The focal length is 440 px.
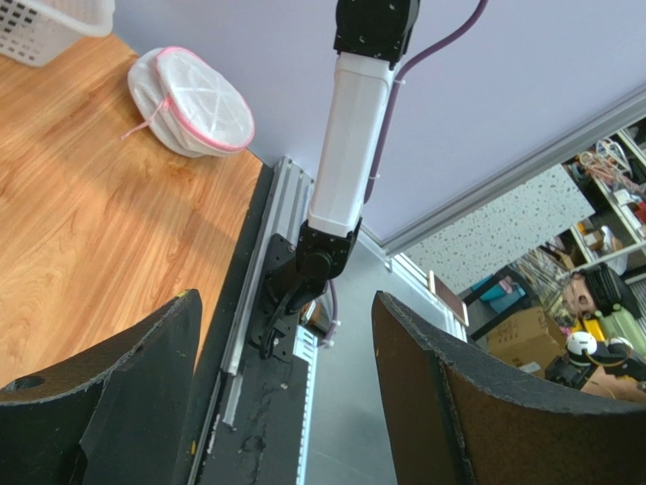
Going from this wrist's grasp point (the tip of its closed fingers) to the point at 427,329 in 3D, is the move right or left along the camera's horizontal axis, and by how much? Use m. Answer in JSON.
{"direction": "right", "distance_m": 0.038}

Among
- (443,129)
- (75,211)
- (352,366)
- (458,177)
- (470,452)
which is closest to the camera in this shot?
(470,452)

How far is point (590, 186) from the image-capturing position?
449.9 centimetres

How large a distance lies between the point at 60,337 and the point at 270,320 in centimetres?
25.1

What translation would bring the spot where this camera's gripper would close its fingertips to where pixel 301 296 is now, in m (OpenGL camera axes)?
(-0.016, -0.048, -0.410)

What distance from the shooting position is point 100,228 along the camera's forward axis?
1.467 ft

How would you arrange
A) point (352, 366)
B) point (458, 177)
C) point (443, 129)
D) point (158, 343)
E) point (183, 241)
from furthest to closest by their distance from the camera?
point (458, 177) > point (443, 129) > point (352, 366) > point (183, 241) > point (158, 343)

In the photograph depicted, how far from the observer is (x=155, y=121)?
0.547 m

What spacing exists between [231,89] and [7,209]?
0.350 m

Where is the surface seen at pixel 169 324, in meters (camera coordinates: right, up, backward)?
(-0.038, -0.020, -0.107)

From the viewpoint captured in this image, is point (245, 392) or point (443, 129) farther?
point (443, 129)

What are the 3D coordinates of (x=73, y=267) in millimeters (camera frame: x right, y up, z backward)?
(-242, -24, -404)

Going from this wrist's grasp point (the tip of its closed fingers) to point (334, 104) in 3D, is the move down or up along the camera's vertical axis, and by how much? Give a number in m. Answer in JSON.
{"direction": "up", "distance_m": 0.157}

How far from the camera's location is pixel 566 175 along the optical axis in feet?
7.975

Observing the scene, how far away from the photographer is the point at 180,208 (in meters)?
0.554

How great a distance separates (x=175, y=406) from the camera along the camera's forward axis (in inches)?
4.42

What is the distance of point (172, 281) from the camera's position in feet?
1.598

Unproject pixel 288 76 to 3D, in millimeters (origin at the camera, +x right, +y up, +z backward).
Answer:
(-59, 275, -723)

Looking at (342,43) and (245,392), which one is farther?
(245,392)

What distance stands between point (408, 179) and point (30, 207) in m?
0.625

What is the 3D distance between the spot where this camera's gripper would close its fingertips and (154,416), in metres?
0.063

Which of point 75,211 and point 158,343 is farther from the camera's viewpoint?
point 75,211

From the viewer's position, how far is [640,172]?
4.312m

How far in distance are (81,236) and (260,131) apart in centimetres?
43.2

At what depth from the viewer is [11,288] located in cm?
35.2

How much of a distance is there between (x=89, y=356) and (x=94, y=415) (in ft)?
0.080

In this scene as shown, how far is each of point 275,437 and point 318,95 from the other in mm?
539
